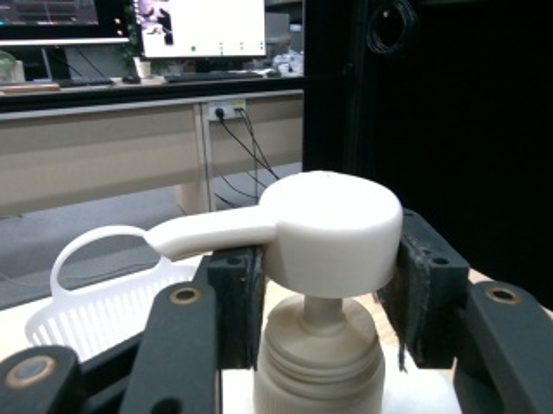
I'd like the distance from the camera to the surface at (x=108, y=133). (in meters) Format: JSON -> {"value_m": 1.49}
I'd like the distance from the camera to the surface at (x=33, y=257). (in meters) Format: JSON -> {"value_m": 1.78}
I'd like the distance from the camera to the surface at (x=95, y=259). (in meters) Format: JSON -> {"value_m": 1.76}
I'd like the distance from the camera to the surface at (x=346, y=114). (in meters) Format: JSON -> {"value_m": 1.40}
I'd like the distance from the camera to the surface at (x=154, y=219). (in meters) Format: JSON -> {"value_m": 2.12}
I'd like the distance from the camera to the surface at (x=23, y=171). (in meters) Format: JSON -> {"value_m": 1.41}
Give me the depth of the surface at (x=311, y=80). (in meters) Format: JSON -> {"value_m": 1.25}
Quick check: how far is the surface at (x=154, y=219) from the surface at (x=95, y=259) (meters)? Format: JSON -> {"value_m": 0.43}
